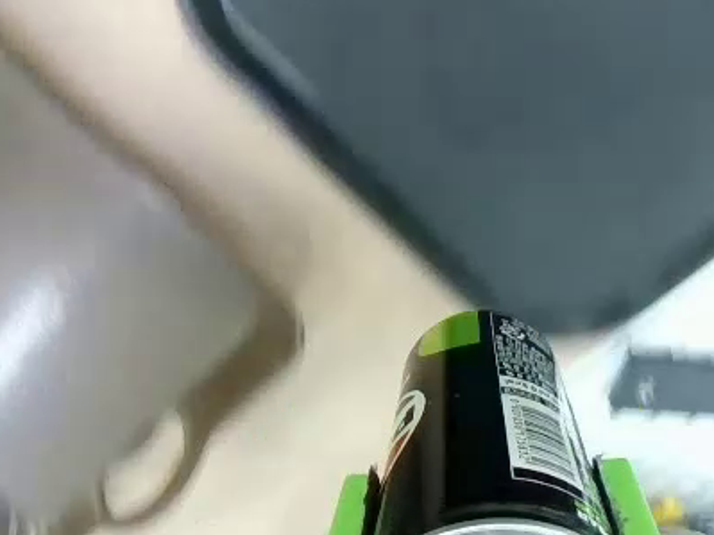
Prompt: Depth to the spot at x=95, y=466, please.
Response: The spot at x=95, y=466 has a depth from the camera of 34.1 cm.

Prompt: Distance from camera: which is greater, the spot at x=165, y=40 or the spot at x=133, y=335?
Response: Of the two, the spot at x=165, y=40 and the spot at x=133, y=335, the farther is the spot at x=133, y=335.

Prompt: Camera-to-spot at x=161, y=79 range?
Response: Seen from the camera, the spot at x=161, y=79 lies at a depth of 24.8 cm.

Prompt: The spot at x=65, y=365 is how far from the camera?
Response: The spot at x=65, y=365 has a depth from the camera of 30.9 cm.

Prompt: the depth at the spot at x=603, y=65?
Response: The picture puts the spot at x=603, y=65 at a depth of 24.0 cm.

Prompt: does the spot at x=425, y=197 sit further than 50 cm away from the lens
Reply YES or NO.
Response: NO

